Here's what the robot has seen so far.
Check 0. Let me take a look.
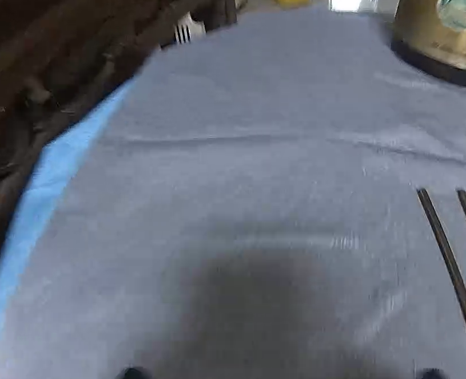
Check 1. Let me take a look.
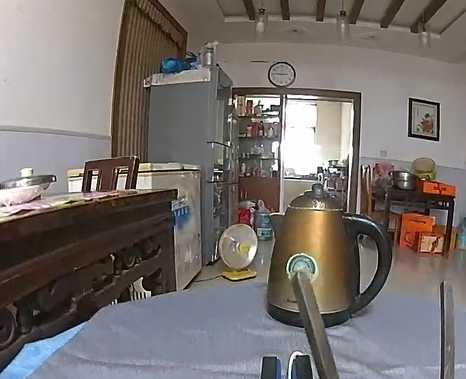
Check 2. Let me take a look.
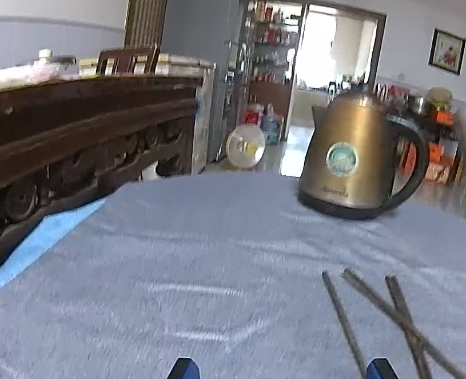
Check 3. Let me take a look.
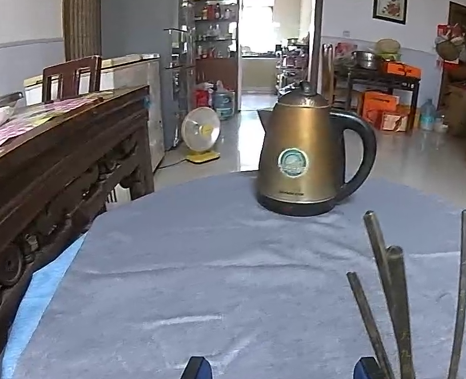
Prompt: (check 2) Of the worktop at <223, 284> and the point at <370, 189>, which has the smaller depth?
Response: the worktop at <223, 284>

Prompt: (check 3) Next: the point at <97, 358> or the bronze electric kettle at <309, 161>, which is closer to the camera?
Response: the point at <97, 358>

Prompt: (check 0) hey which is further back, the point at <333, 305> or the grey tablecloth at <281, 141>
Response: the grey tablecloth at <281, 141>

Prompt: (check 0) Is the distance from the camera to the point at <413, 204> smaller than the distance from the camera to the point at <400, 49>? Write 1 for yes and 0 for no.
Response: 1

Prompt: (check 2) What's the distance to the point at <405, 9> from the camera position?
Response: 385 centimetres

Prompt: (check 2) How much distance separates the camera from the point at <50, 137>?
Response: 44 centimetres

